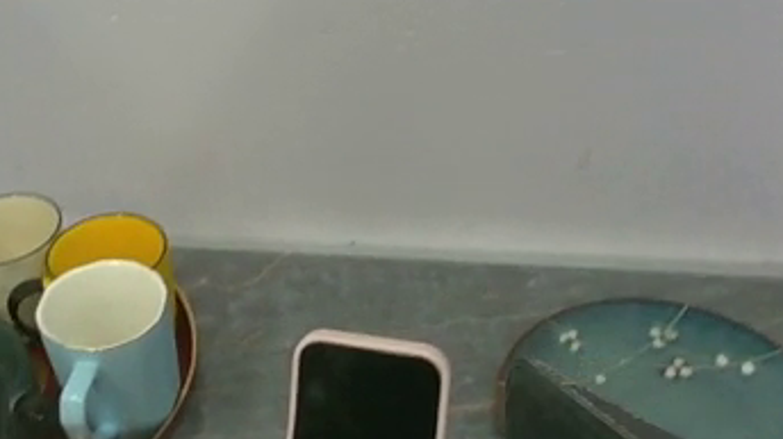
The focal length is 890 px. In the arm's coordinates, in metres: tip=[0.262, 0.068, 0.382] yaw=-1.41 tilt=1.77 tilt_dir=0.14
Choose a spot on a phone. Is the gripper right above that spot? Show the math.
Phone: at (367, 394)
Going straight down, the gripper lands: below the picture
Error right in the picture ≈ 0.035 m
Error up in the picture ≈ 0.190 m
Picture right, in the arm's axes = (cos(yaw), sin(yaw)) = (cos(-1.41), sin(-1.41)) = (0.160, -0.987)
Picture up, in the arm's axes = (-sin(yaw), cos(yaw)) = (0.987, 0.160)
Move = error right * picture right + error up * picture up = 0.035 * (0.160, -0.987) + 0.190 * (0.987, 0.160) = (0.193, -0.004) m
Goal = tip + move = (0.262, 0.068) + (0.193, -0.004) = (0.455, 0.064) m
Distance to move = sqrt(0.193^2 + (-0.004)^2) = 0.193 m
Lined up (within 0.02 m)? 0.193 >= 0.02, so no
